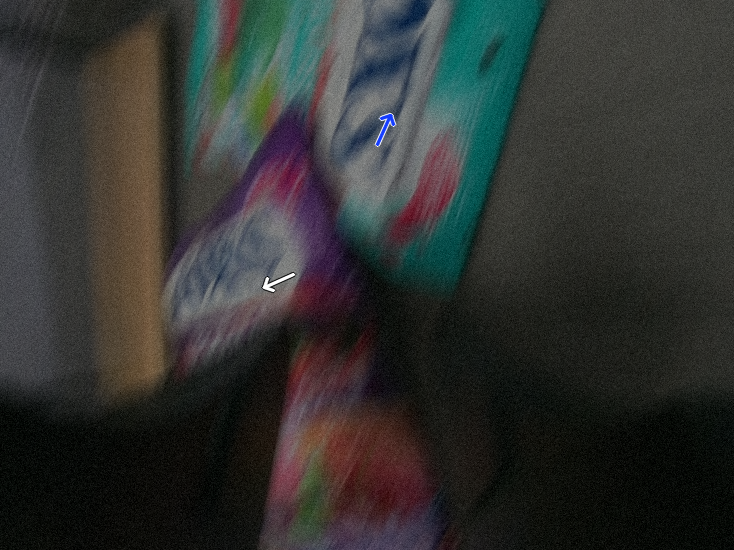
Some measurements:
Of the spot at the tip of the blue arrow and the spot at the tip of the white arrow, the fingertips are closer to the spot at the tip of the white arrow.
